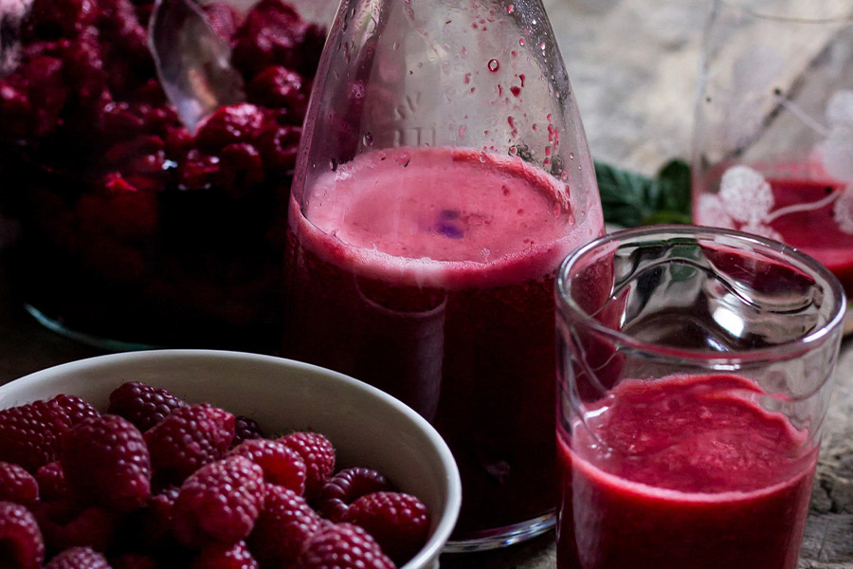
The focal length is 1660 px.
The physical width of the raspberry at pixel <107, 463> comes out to 2.1 cm.
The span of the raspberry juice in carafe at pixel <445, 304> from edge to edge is 9.2 cm.
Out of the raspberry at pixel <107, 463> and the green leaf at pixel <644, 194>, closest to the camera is the raspberry.
